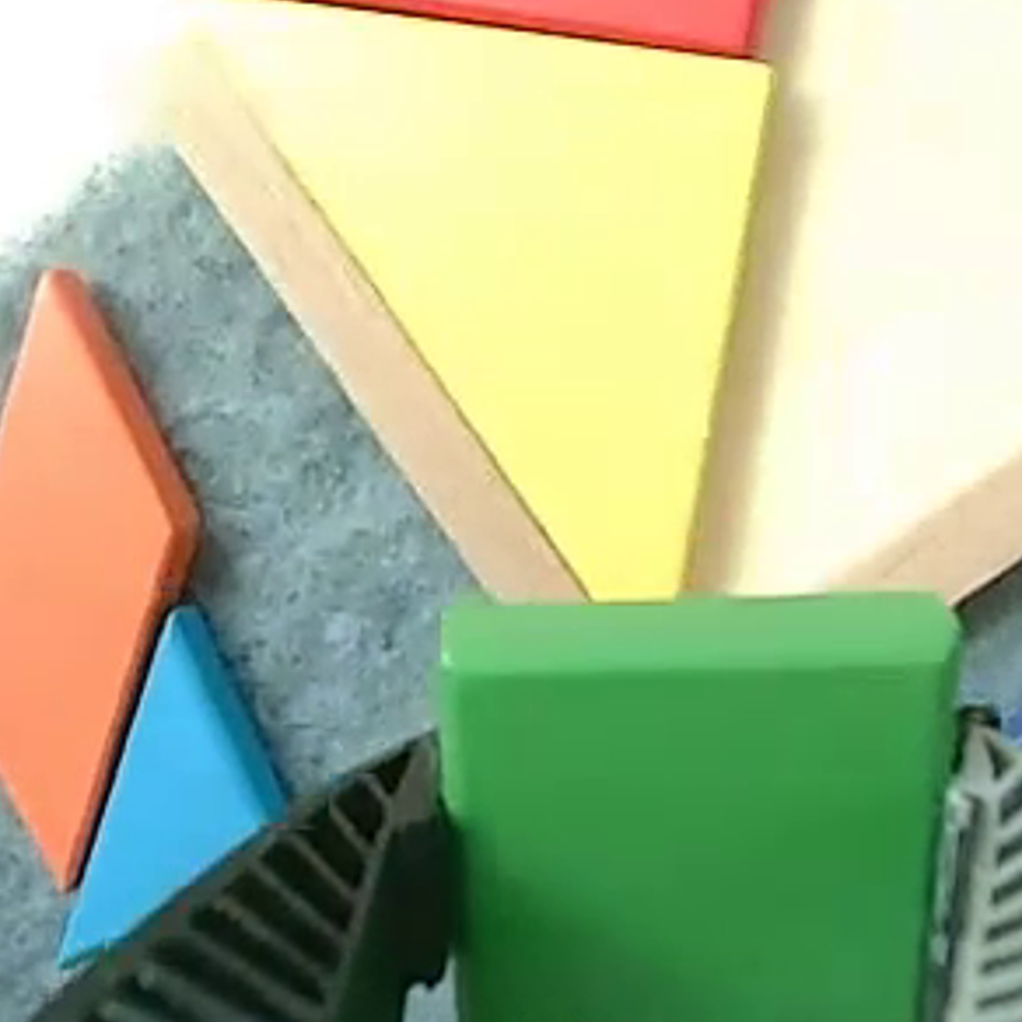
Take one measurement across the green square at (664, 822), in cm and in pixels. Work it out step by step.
Actual span ≈ 3.5 cm
Edge pixels: (457, 826), (940, 817)
Span in pixels = √((940 - 457)² + (826 - 817)²) = 483 px
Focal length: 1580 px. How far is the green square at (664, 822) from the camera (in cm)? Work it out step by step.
Distance = focal length · actual span / span in pixels = 1580 · 3.5 / 483 = 11.4 cm
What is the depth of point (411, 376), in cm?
18.0
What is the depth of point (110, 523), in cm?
18.8
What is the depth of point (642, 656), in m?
0.11
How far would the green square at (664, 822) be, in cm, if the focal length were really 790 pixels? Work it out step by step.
Distance = focal length · actual span / span in pixels = 790 · 3.5 / 483 = 5.7 cm
